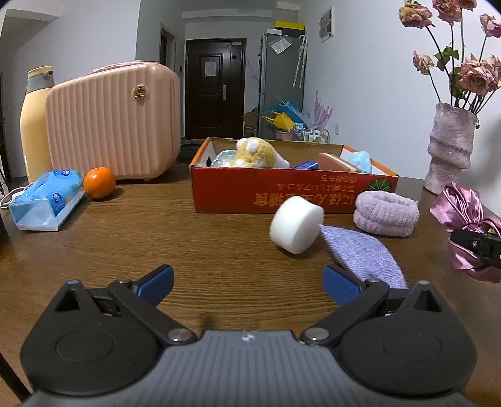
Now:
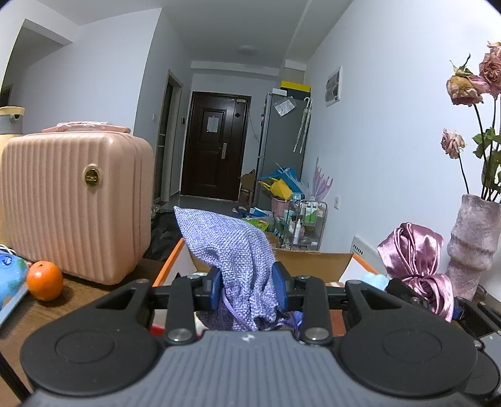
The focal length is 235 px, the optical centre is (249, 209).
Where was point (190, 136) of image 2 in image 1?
[189, 83]
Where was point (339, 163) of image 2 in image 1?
[337, 93]
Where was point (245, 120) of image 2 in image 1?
[242, 61]
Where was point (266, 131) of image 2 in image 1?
[265, 69]
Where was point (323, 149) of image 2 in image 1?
[321, 82]
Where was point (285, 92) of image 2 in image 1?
[280, 32]
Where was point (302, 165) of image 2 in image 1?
[302, 98]
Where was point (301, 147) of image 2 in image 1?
[300, 82]
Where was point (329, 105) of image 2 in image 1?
[324, 40]
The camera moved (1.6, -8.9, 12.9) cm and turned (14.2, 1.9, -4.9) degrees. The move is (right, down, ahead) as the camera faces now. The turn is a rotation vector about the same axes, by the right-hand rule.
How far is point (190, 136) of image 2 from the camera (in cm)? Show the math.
Same point in image 1: (189, 83)
Lens distortion: too large to triangulate
Depth ≈ 442.5 cm
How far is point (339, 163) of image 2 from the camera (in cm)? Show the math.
Same point in image 1: (337, 93)
Lens distortion: too large to triangulate
Depth ≈ 174.1 cm
